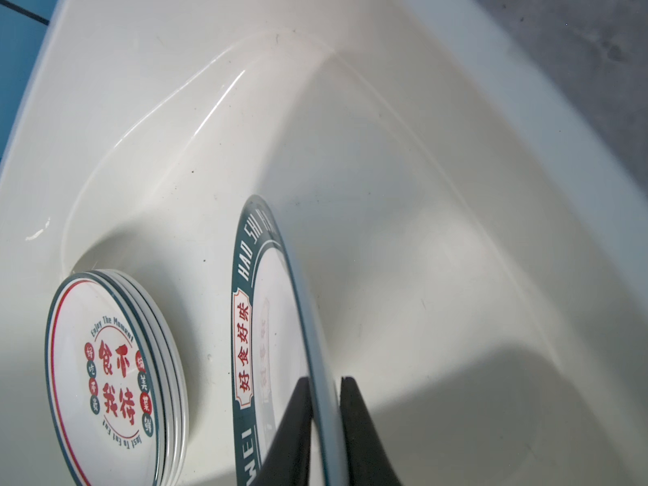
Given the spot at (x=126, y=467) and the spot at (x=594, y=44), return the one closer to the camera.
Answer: the spot at (x=594, y=44)
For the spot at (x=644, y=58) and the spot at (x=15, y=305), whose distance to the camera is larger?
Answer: the spot at (x=15, y=305)
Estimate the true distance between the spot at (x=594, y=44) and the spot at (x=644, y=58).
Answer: about 17 mm
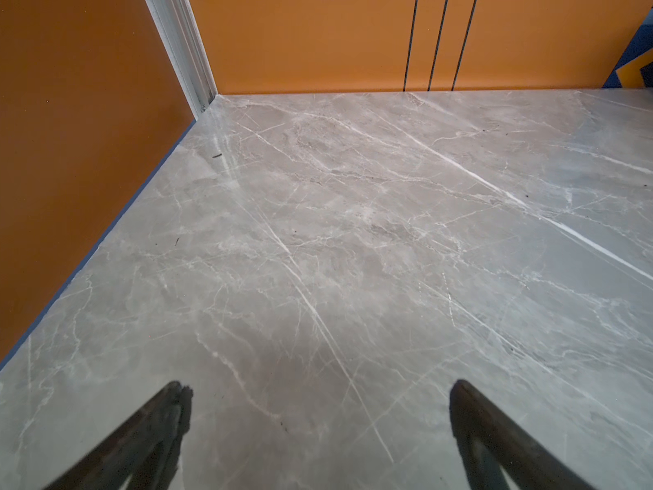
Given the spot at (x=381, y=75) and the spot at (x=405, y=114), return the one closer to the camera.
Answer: the spot at (x=405, y=114)
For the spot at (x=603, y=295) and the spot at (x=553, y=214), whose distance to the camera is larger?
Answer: the spot at (x=553, y=214)
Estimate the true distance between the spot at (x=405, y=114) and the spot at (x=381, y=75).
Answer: about 113 mm
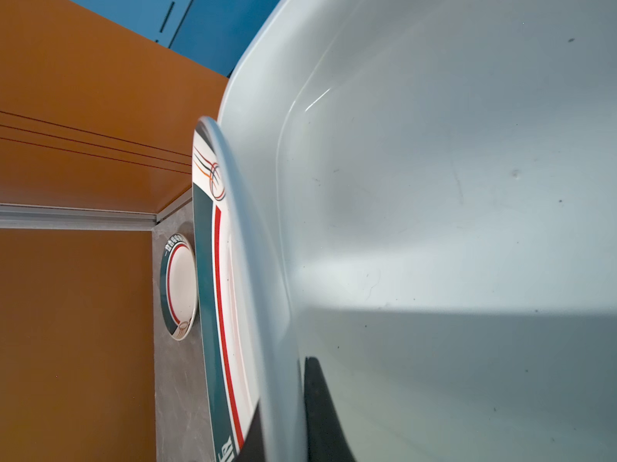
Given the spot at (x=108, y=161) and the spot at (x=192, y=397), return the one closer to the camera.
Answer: the spot at (x=108, y=161)
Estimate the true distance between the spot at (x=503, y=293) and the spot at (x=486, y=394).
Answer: about 65 mm
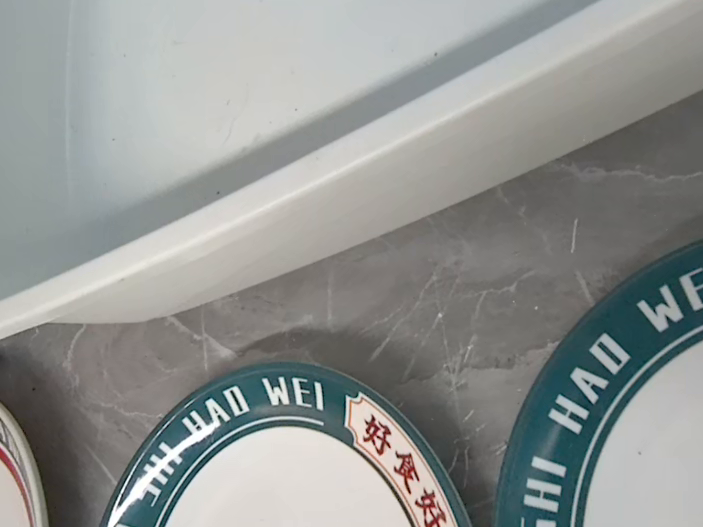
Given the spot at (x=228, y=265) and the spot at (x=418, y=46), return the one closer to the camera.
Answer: the spot at (x=228, y=265)
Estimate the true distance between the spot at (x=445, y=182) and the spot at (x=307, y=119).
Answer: about 114 mm
